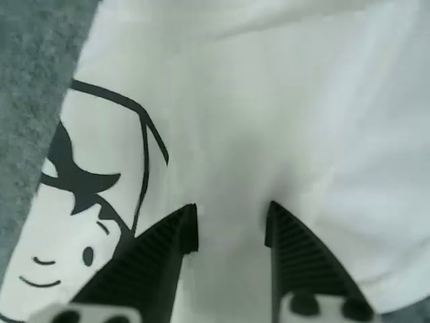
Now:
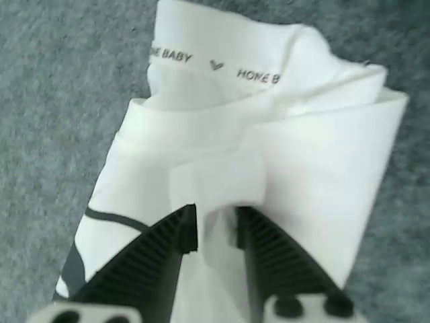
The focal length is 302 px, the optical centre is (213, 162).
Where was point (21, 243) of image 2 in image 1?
[48, 114]
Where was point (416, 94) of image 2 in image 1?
out of view
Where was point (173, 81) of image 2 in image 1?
out of view
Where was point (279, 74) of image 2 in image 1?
out of view
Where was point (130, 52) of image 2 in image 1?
out of view
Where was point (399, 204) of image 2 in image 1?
out of view
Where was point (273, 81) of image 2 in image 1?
out of view
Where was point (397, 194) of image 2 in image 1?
out of view
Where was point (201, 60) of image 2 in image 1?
out of view
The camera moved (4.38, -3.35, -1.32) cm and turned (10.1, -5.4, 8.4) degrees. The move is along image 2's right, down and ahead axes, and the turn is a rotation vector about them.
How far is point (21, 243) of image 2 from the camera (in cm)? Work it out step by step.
Same point in image 1: (48, 114)
Lens distortion: small
Corrected for the turn = (48, 114) rotated by (-10.1, 5.4, -8.4) degrees = (83, 190)
Shift in x = 83 - 21 = 62 px
Pixels from centre = 83 - 213 = -130 px
Depth = (focal length × move right - pixels from centre × move ahead) / shift = (302 × 4.38 - (-130) × (-1.32)) / 62 = (1322.76 - 171.6) / 62 = 1151.16 / 62 = 18.6 cm
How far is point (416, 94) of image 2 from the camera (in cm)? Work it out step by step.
Same point in image 1: out of view, so can't triangulate
Depth ≈ 12.6 cm
